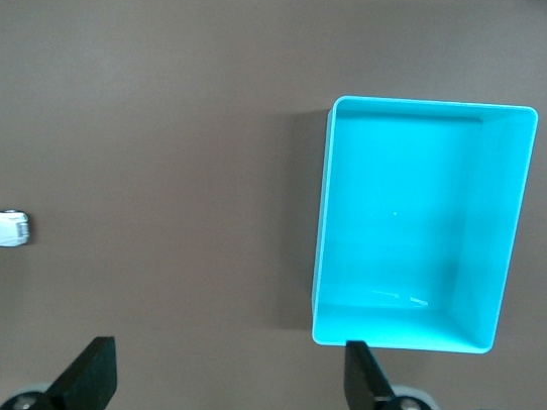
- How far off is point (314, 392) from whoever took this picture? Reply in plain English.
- It's 65.1 cm away.
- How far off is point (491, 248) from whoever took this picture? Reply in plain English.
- It's 53.6 cm away.
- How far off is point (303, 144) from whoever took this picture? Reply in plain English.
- It's 56.7 cm away.
